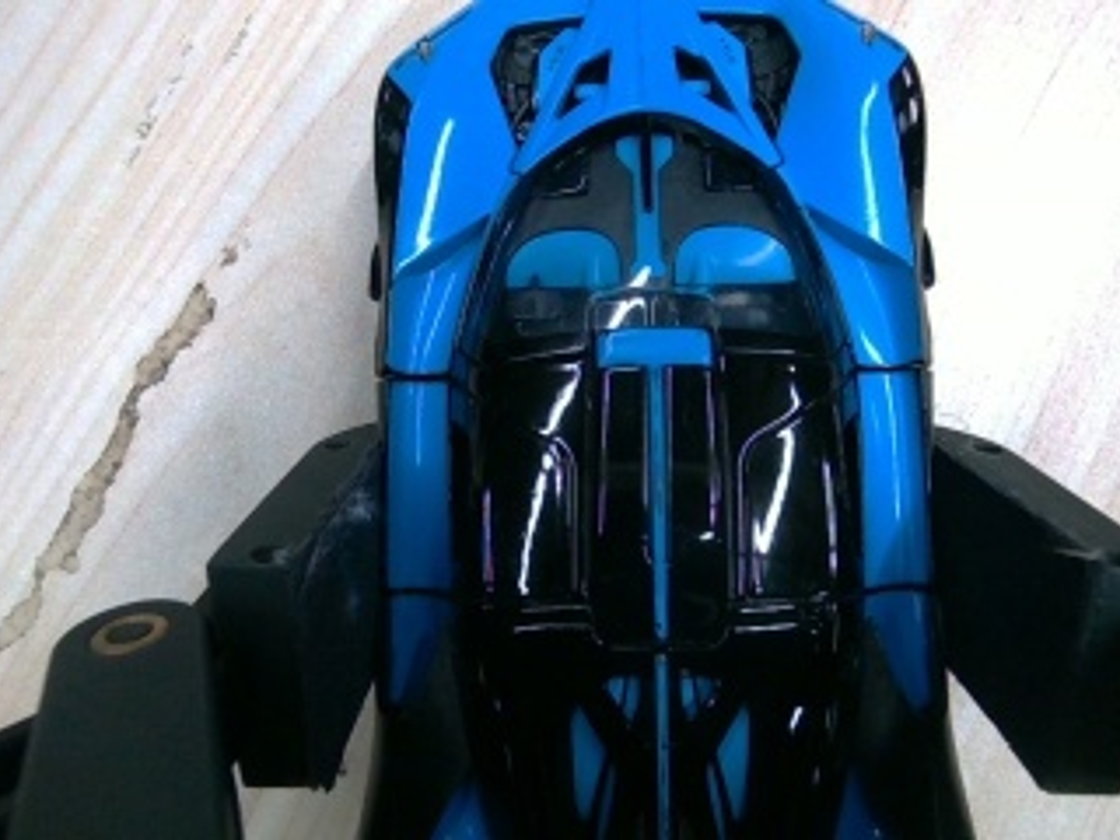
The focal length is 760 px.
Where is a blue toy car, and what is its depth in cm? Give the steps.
Location: (652, 271)
Edges: (382, 424), (927, 414)
Size in pixels = √((927 − 382)² + (424 − 414)²) = 545 px
Real size ≈ 5.8 cm
Distance from the camera = focal length × real size ÷ size in pixels = 760 × 5.8 ÷ 545 = 8.1 cm
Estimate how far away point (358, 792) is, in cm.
9.6
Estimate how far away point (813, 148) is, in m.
0.082
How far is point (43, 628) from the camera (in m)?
0.112
